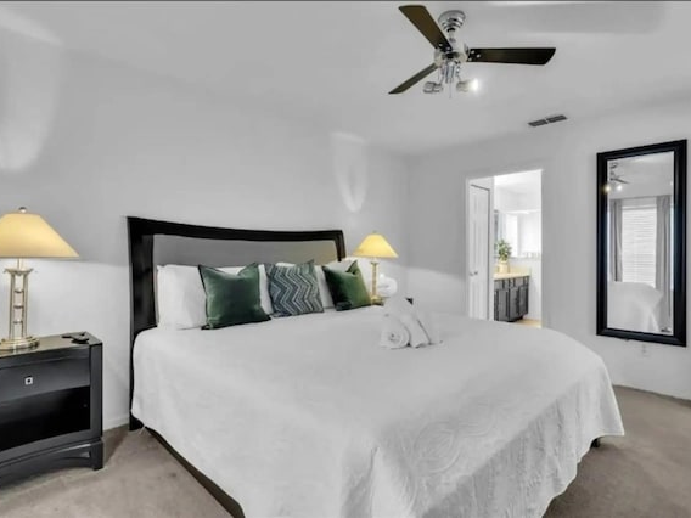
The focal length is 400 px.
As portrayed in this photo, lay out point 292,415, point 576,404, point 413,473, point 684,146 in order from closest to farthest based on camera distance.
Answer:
point 413,473 < point 292,415 < point 576,404 < point 684,146

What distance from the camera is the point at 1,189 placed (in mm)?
2397

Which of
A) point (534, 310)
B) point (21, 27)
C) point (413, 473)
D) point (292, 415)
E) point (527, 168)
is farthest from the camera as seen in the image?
point (534, 310)

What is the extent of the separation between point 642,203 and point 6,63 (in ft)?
15.9

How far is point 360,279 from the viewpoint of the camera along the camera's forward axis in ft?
11.7

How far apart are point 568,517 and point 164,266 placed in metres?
2.76

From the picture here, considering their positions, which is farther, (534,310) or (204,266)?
(534,310)

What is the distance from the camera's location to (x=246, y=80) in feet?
9.93

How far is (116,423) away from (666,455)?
11.6ft

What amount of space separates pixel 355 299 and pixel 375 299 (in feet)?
1.99

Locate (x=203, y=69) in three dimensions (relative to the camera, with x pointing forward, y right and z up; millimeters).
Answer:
(2848, -1004, 1341)

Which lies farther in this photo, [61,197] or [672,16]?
[61,197]

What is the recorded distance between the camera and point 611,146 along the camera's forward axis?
3.66 m

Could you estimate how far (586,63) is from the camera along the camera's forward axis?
2.71m

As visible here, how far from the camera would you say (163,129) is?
10.0 feet

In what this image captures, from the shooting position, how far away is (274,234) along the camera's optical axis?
3661 millimetres

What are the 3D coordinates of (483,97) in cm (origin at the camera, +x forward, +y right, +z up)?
(332, 116, 135)

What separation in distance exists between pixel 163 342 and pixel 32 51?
6.50ft

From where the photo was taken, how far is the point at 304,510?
1.32 metres

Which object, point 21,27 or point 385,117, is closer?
point 21,27

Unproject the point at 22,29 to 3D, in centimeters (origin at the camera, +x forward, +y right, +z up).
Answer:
(241, -192, 137)

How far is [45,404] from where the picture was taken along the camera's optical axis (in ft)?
7.82

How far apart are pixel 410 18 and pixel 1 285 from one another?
269 centimetres
